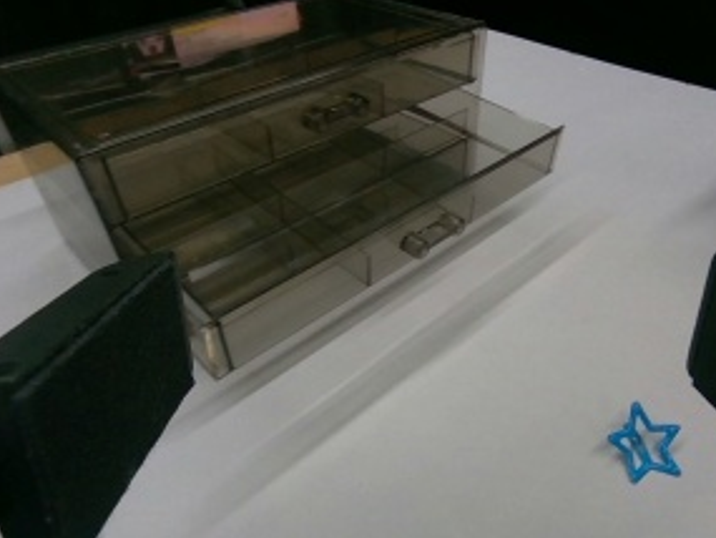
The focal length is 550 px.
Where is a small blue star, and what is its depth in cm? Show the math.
Location: (626, 438)
Opposite edges: (644, 411), (644, 473)
Span in the image = 473 - 411 = 62 px
Real span: about 2.5 cm
Distance = focal length * real span / span in the image = 550 * 2.5 / 62 = 22.2 cm
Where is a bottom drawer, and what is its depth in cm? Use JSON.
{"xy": [285, 240], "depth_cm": 29.3}
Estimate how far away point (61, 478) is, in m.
0.063
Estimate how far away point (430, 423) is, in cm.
23.8
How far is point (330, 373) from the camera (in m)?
0.260
